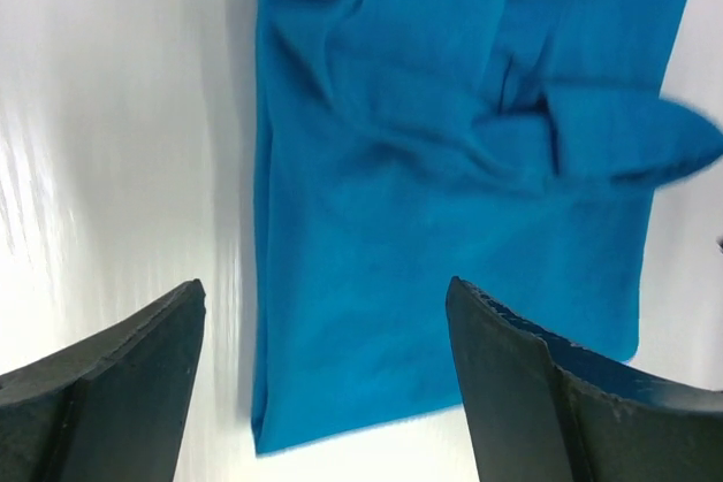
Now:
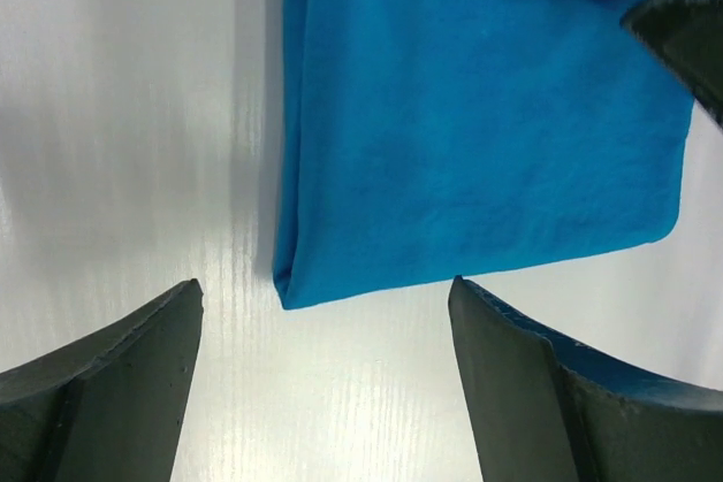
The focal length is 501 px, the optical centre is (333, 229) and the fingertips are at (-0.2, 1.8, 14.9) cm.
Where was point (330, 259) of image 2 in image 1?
[297, 408]
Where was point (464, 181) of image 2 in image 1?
[415, 338]
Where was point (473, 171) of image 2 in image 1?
[424, 329]
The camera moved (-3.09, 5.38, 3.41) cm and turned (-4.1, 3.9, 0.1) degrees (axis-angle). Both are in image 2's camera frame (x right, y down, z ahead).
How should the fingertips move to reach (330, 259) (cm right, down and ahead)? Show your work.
Same point in image 1: (297, 408)
Lens distortion: small
Without the rotation = (297, 408) rotated by (4.1, -3.9, -0.1) degrees = (264, 370)
Disparity in y = 370 − 259 = 111 px
Pixels from centre = 370 − 229 = 141 px
Depth = (focal length × move down − pixels from centre × move ahead) / disparity = (501 × 5.38 − 141 × 3.41) / 111 = (2695.38 − 480.81) / 111 = 2214.57 / 111 = 20.0 cm
Right of the camera = (x − centre x) × depth / focal length = (330 − 333) × 20.0 / 501 = -0.1 cm
Down from the camera = (y − centre y) × depth / focal length = (259 − 229) × 20.0 / 501 = 1.2 cm
From the fingertips = (right, down, depth) − fingertips = (-0.1, 1.2, 20.0) − (-0.2, 1.8, 14.9) = (0.1, -0.6, 5.1) cm
Between the fingers? no
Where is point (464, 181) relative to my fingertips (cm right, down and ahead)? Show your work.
Same point in image 1: (415, 338)
Lens distortion: small
Without the rotation = (415, 338) rotated by (4.1, -3.9, -0.1) degrees = (380, 300)
Disparity in y = 300 − 181 = 119 px
Pixels from centre = 300 − 229 = 71 px
Depth = (focal length × move down − pixels from centre × move ahead) / disparity = (501 × 5.38 − 71 × 3.41) / 119 = (2695.38 − 242.11) / 119 = 2453.27 / 119 = 20.6 cm
Right of the camera = (x − centre x) × depth / focal length = (464 − 333) × 20.6 / 501 = 5.4 cm
Down from the camera = (y − centre y) × depth / focal length = (181 − 229) × 20.6 / 501 = -2.0 cm
From the fingertips = (right, down, depth) − fingertips = (5.4, -2.0, 20.6) − (-0.2, 1.8, 14.9) = (5.6, -3.8, 5.7) cm
Between the fingers? no
